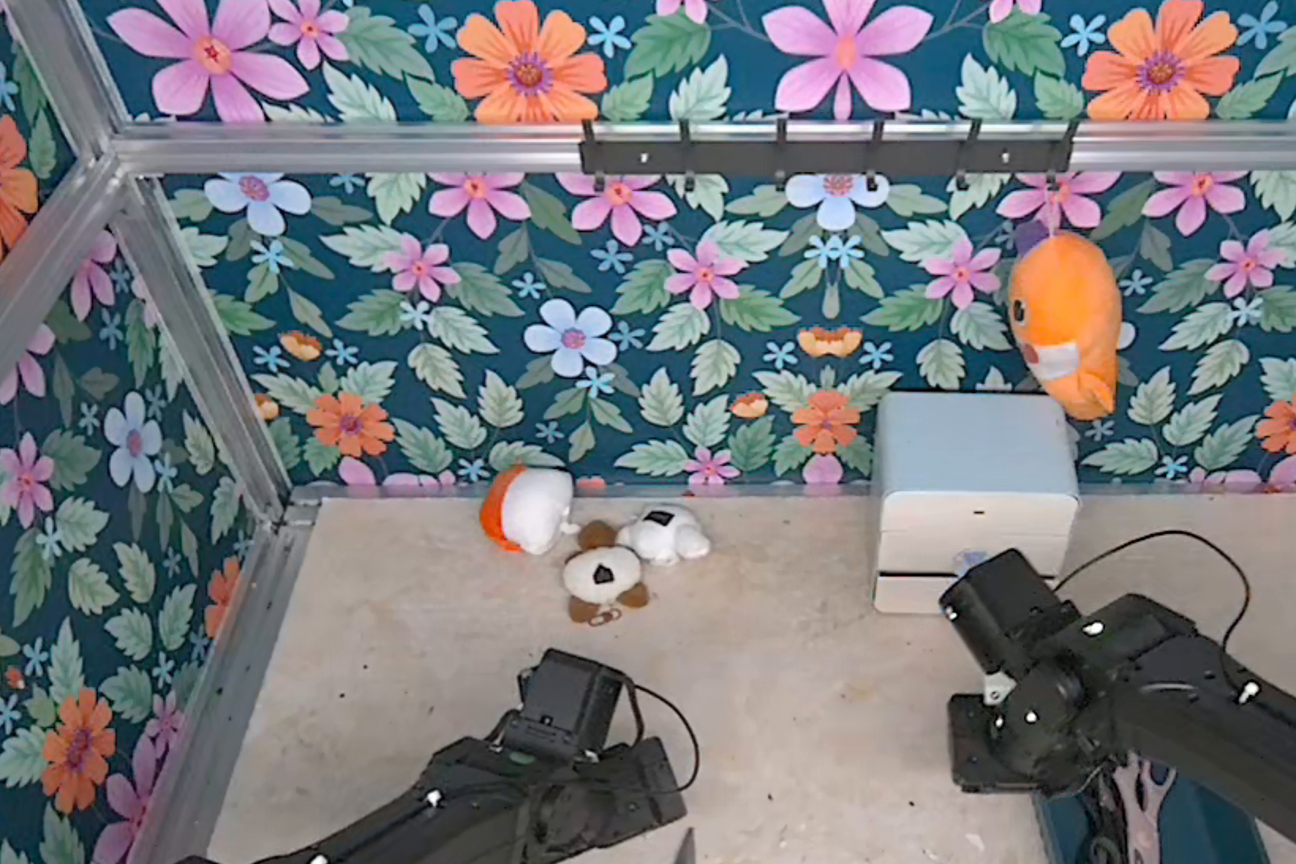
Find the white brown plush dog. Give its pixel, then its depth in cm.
(602, 575), 111.3 cm
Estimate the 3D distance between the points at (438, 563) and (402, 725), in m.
0.19
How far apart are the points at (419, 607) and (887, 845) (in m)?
0.52
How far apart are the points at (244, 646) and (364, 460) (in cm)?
23.4
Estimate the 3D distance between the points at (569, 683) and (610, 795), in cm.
12.5
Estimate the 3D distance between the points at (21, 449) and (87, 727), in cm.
23.7
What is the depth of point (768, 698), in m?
1.07
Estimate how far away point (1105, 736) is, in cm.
64.7
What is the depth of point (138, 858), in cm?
102.3
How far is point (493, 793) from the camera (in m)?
0.65
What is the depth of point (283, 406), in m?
1.19
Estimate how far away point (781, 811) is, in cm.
99.7
